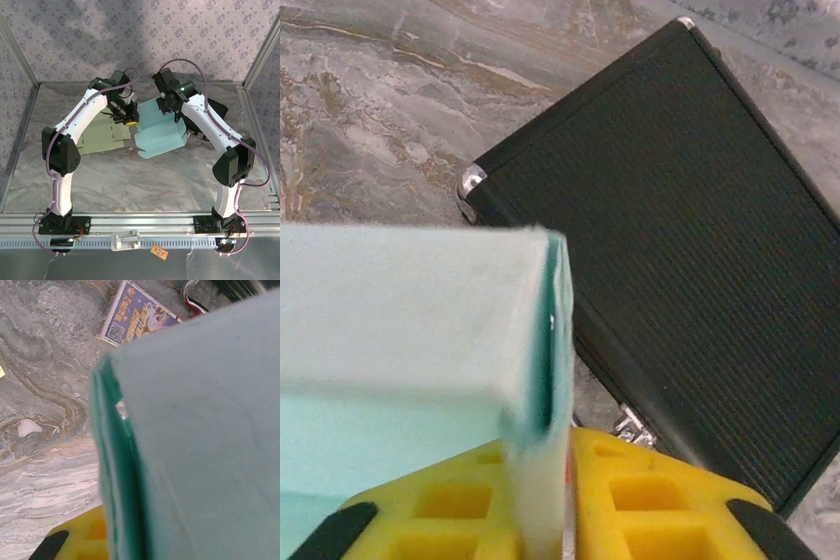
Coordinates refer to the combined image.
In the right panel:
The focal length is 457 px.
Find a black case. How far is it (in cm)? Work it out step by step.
Pixel: (698, 223)
Opposite edges: (563, 98), (832, 456)
Size in pixels = √((832 - 563)² + (456 - 98)²) = 448 px
Real size ≈ 29.0 cm
Distance from the camera = focal length × real size / size in pixels = 457 × 29.0 / 448 = 29.6 cm
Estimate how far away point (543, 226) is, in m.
0.27
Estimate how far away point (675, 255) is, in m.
0.29
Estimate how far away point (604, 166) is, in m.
0.28
